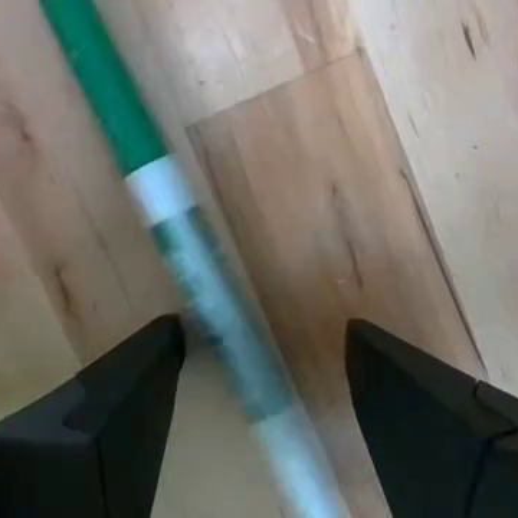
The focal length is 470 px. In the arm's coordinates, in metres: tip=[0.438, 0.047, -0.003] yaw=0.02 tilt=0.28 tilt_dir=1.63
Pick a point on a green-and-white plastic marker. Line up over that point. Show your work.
Green-and-white plastic marker: at (179, 259)
Spot straight below the gripper: (269, 344)
Error right in the image ≈ -0.019 m
Error up in the image ≈ 0.021 m
Image right, in the arm's axes = (cos(yaw), sin(yaw)) = (cos(0.02), sin(0.02)) = (1.000, 0.020)
Image up, in the arm's axes = (-sin(yaw), cos(yaw)) = (-0.020, 1.000)
Move = error right × image right + error up × image up = -0.019 × (1.000, 0.020) + 0.021 × (-0.020, 1.000) = (-0.019, 0.021) m
Target = tip + move = (0.438, 0.047) + (-0.019, 0.021) = (0.419, 0.068) m
Distance to move = √((-0.019)² + 0.021²) = 0.028 m
Lined up before moving (within 0.02 m)? 0.028 ≥ 0.02, so no
